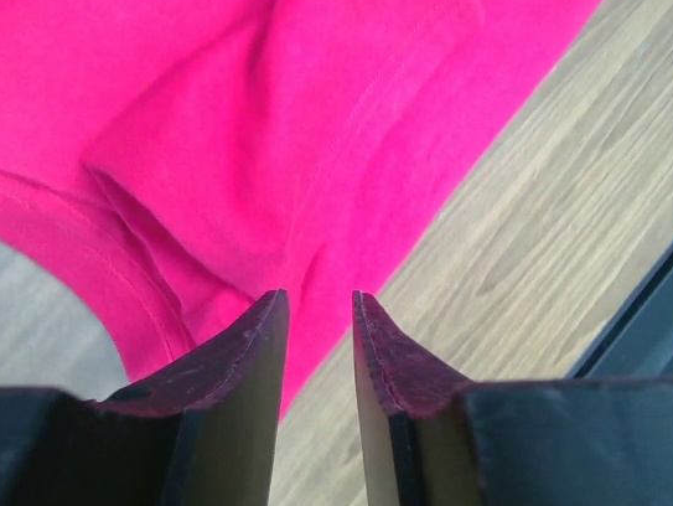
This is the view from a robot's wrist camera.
Work out whether the spot at pixel column 311, row 479 or the spot at pixel column 197, row 401 is the more distant one. the spot at pixel column 311, row 479
does the spot at pixel column 216, row 409 sit further than 10 centimetres away from the lens nope
How far off is the spot at pixel column 312, row 130 from whoever took this picture? Round it. Spell it out. twenty centimetres
How far off is the spot at pixel column 145, row 68 from the spot at pixel column 216, row 409? Round it. Spell it out. fifteen centimetres
